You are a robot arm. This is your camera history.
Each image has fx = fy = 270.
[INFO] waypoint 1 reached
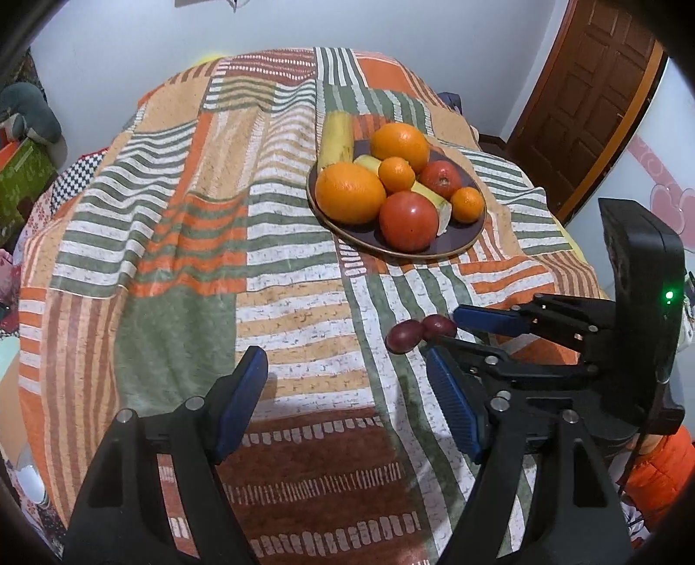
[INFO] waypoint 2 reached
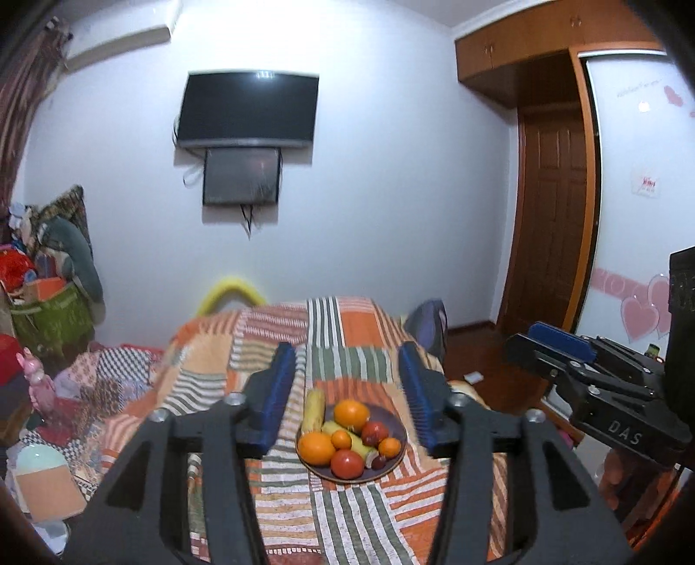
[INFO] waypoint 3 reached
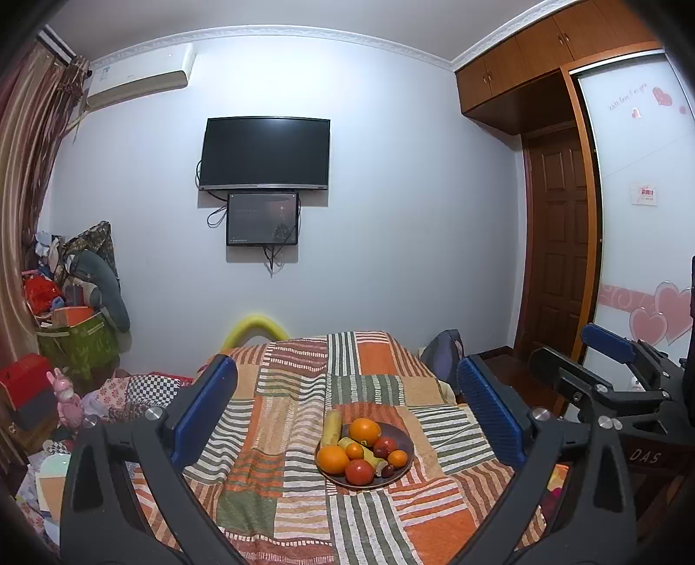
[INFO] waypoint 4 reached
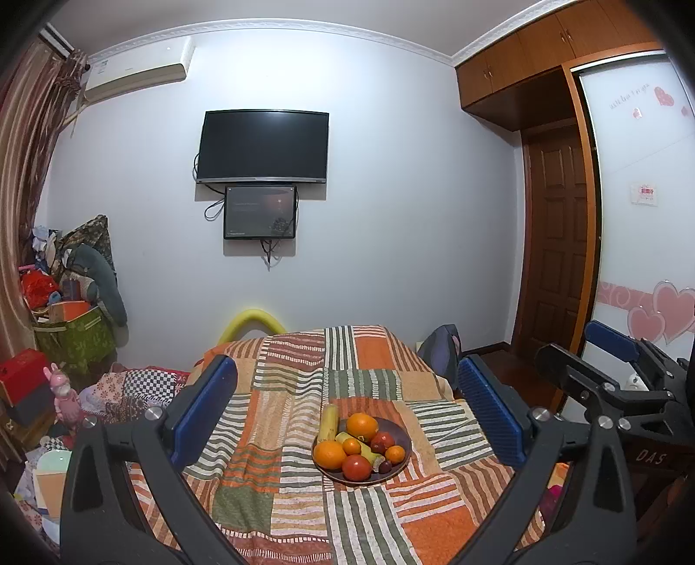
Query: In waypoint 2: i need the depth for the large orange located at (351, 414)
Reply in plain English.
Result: I'd estimate 16.5 in.
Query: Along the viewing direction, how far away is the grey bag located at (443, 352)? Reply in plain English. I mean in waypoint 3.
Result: I'd estimate 63.2 in.
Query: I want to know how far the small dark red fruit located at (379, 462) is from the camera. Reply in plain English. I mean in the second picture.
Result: About 13.7 in from the camera.
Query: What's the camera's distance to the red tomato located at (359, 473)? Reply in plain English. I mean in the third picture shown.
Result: About 14.3 in from the camera.
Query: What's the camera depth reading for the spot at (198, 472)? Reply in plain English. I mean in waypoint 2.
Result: About 11.4 in from the camera.
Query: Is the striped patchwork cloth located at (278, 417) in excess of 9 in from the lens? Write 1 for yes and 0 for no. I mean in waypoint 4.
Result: 1
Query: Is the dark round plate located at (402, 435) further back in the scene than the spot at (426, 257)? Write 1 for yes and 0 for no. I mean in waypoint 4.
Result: 0
